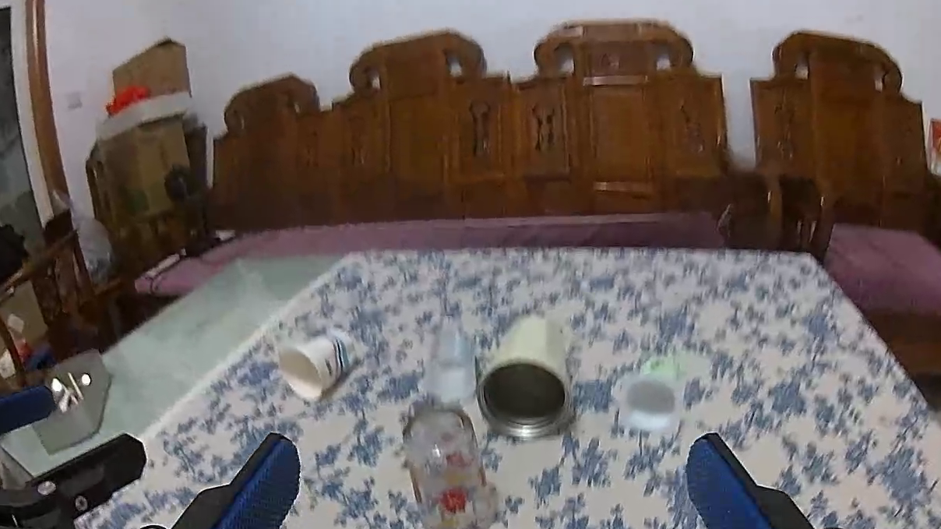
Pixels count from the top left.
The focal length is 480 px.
Q1. Do you know how wide the white paper cup at 311,366 is (inches)?
A1. 2.6 inches.

Q2. For this image, determine the depth of the white paper cup at 311,366. Measure in inches.
A2. 21.7 inches.

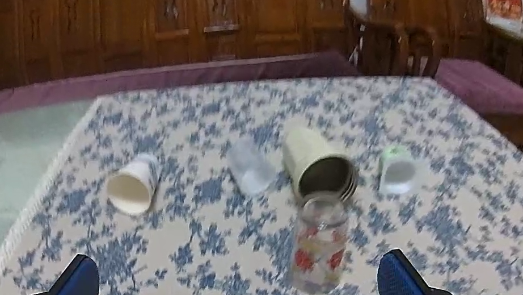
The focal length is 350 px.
Q3. For this image, determine the depth of the white paper cup at 131,187. Measure in inches.
A3. 19.4 inches.

